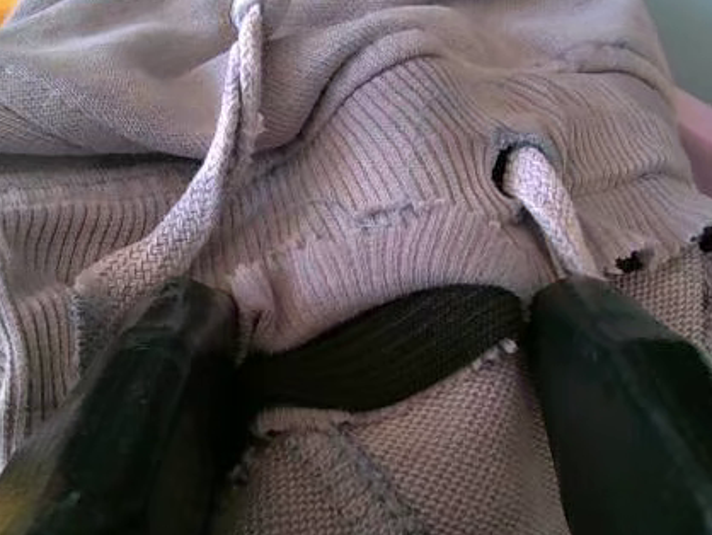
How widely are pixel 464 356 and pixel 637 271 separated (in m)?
0.04

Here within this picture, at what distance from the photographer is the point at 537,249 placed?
0.10m

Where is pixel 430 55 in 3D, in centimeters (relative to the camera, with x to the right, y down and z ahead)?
(1.2, -3.5, 11.3)

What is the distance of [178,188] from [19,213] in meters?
0.02

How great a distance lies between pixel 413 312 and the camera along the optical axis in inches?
3.72

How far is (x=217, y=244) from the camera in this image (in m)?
0.10

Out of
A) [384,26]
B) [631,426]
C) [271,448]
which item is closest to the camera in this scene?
[631,426]

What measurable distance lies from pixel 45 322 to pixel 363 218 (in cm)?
4.5

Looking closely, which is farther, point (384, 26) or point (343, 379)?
point (384, 26)

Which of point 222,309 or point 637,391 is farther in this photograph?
point 222,309

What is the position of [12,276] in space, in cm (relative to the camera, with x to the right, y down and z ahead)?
(-4.6, 0.1, 9.1)

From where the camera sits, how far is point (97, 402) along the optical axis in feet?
0.22

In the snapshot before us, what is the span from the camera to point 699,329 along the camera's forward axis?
0.11 metres

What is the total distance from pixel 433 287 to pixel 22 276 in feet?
0.18

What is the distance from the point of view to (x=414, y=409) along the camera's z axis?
0.09 meters

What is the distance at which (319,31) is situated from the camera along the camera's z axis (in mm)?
120

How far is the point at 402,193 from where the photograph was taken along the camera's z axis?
0.10m

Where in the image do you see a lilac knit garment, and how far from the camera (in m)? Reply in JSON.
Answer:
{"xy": [378, 116], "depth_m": 0.104}
